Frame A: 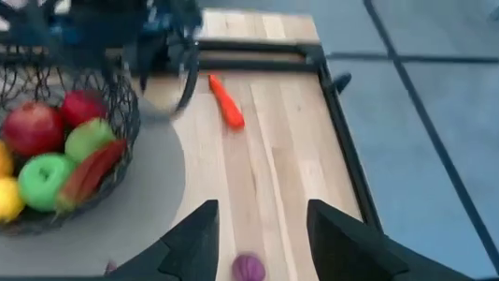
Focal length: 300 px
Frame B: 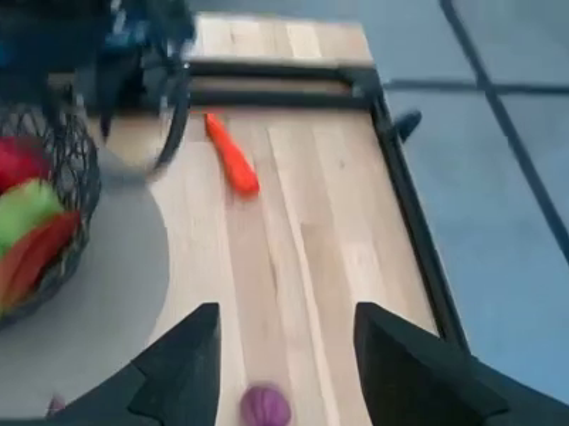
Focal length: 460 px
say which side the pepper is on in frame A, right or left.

left

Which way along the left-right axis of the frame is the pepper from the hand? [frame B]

left

